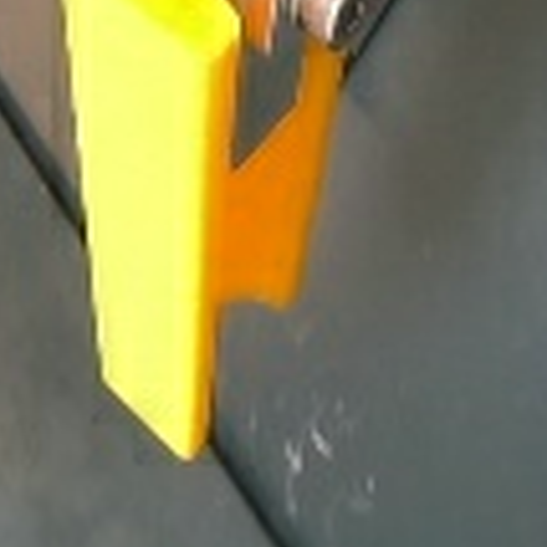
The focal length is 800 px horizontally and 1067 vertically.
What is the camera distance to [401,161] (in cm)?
33.5

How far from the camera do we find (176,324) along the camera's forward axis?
0.529 ft

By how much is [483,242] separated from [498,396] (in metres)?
0.046

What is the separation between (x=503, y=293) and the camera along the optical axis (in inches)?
12.78

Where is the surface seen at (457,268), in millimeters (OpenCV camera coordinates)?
(72, -2, 331)

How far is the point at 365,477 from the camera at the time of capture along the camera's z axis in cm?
36.1

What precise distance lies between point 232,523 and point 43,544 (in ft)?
0.289

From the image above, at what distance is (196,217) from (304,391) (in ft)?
0.779

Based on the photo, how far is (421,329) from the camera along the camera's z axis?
34.1 centimetres

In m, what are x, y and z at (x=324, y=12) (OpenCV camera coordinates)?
(0.007, -0.028, 0.115)

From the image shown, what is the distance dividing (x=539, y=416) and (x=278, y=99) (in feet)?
0.724

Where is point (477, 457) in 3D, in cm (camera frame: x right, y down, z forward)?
(8.0, 5.5, 33.7)

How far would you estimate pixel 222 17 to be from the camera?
118 mm

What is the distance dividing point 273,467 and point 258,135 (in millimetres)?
256

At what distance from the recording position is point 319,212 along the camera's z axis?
0.355 meters

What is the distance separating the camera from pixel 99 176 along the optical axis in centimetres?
14.8

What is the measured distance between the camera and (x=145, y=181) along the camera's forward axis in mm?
141
